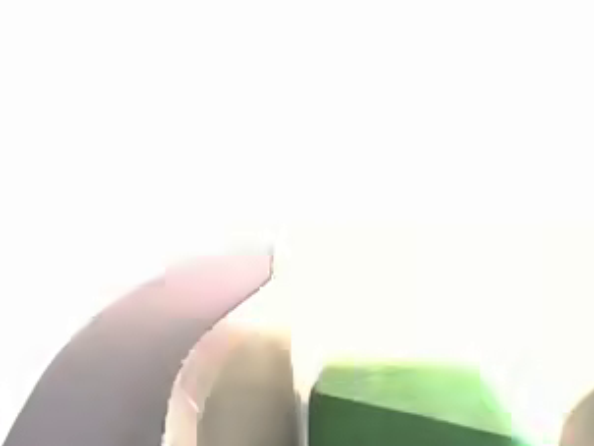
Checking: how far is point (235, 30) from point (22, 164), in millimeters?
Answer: 65 mm
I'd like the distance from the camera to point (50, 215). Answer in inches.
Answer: 7.2 in
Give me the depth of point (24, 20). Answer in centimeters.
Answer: 16.4 cm
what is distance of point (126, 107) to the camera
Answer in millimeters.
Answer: 164 mm
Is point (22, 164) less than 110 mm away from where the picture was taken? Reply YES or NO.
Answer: NO
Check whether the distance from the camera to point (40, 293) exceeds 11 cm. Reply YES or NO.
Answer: YES
